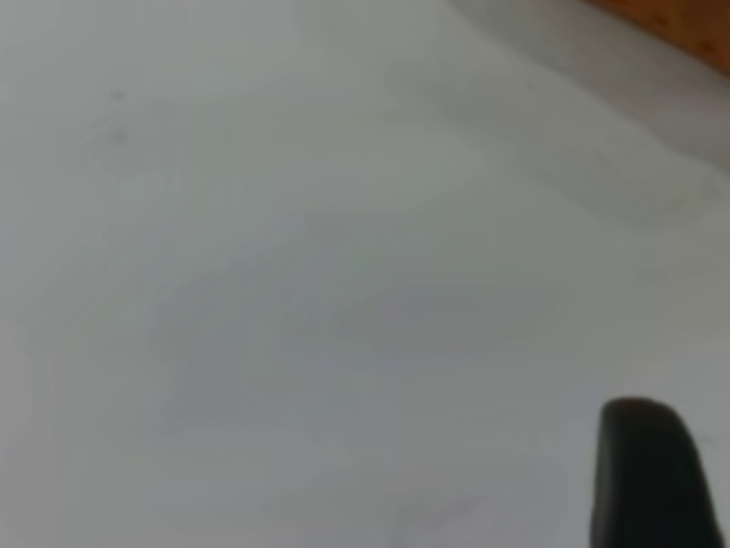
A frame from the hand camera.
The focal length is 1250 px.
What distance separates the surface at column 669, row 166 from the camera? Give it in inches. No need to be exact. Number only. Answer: 19
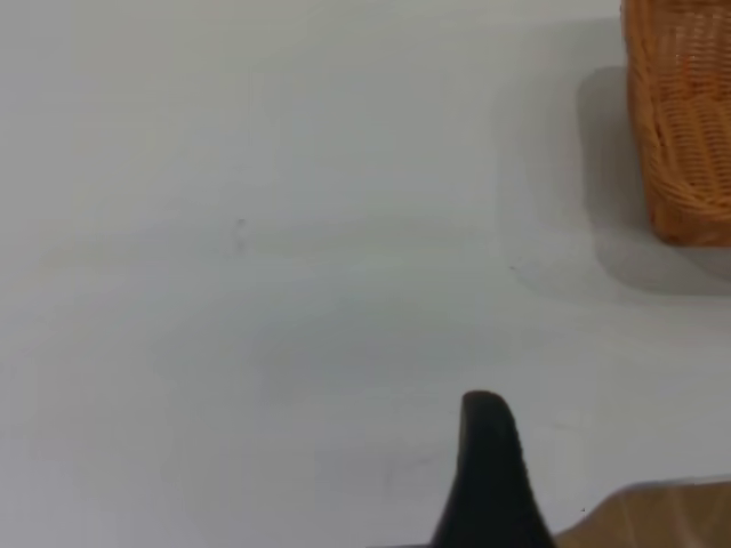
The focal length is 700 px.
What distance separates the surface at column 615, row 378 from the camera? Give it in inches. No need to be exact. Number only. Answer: 17
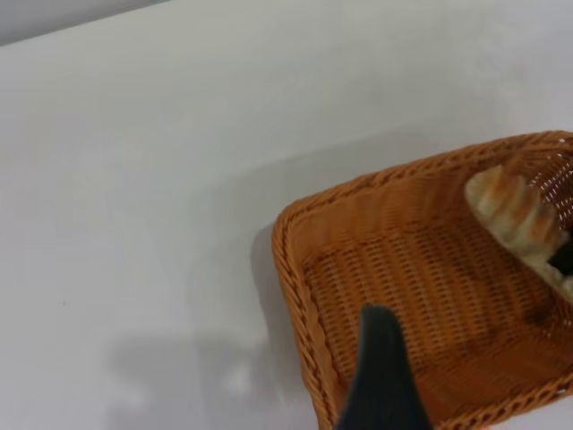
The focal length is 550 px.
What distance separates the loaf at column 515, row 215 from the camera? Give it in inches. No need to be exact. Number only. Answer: 19
